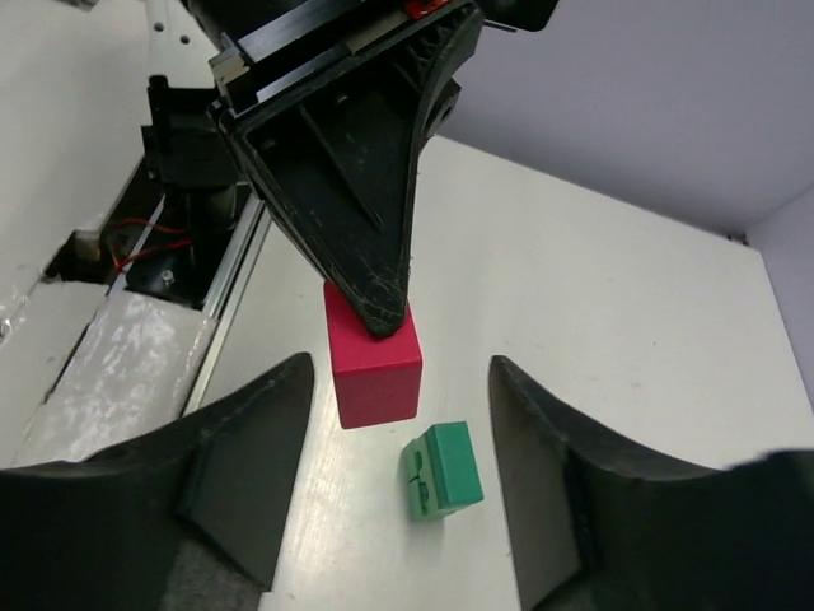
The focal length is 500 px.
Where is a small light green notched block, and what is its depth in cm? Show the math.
Location: (439, 465)
Endpoints: (430, 429), (448, 513)
Apparent size = sqrt((448 - 430)**2 + (513 - 429)**2) = 86 px
True size ~ 6.1 cm
Distance = focal length * true size / apparent size = 500 * 6.1 / 86 = 35.5 cm
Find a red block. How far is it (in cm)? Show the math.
Location: (377, 372)
Endpoints: (330, 356), (419, 346)
Apparent size = sqrt((419 - 330)**2 + (356 - 346)**2) = 90 px
True size ~ 2.9 cm
Distance = focal length * true size / apparent size = 500 * 2.9 / 90 = 16.1 cm
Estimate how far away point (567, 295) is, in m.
0.595
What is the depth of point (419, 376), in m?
0.173
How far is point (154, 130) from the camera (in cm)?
36.5
